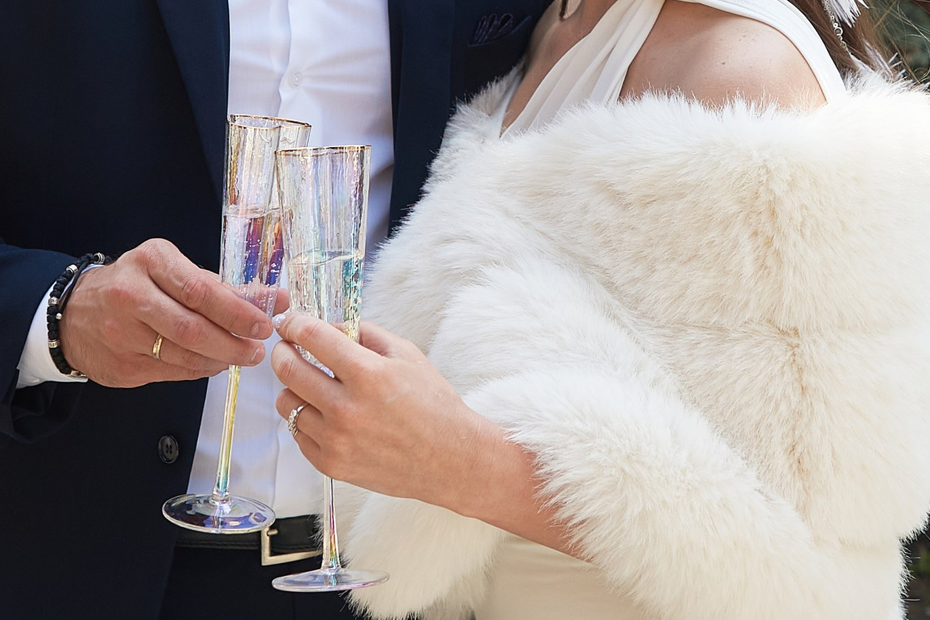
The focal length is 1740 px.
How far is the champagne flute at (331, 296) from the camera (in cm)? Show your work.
Opposite edges: (325, 145), (325, 591)
True size ≈ 26.3 cm
Apparent size = 591 − 145 = 446 px
Depth = focal length × true size ÷ apparent size = 1740 × 26.3 ÷ 446 = 102.6 cm
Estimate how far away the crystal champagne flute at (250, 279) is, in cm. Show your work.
Opposite edges: (286, 118), (213, 535)
True size ≈ 26.1 cm
Apparent size = √((286 − 213)² + (535 − 118)²) = 423 px
Depth = focal length × true size ÷ apparent size = 1740 × 26.1 ÷ 423 = 107.4 cm
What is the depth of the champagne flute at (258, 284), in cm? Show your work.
Opposite edges: (255, 116), (215, 534)
True size ≈ 25.9 cm
Apparent size = √((255 − 215)² + (534 − 116)²) = 420 px
Depth = focal length × true size ÷ apparent size = 1740 × 25.9 ÷ 420 = 107.3 cm
